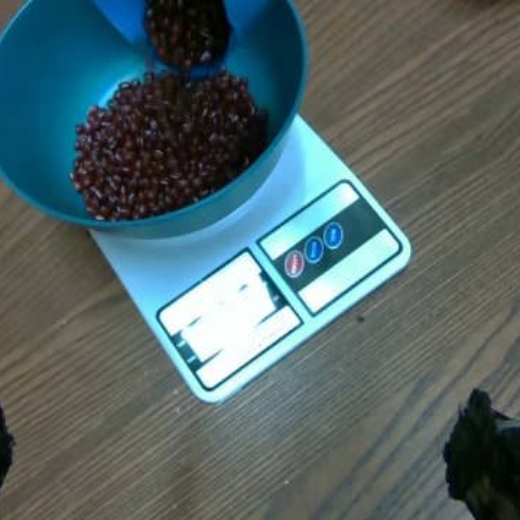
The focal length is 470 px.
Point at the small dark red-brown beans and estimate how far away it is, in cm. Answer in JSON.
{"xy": [166, 145], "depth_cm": 26.8}
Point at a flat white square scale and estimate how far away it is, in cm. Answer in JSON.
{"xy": [210, 318], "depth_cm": 27.1}
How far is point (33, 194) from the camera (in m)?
0.227
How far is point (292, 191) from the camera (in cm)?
28.6
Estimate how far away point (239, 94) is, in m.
0.279
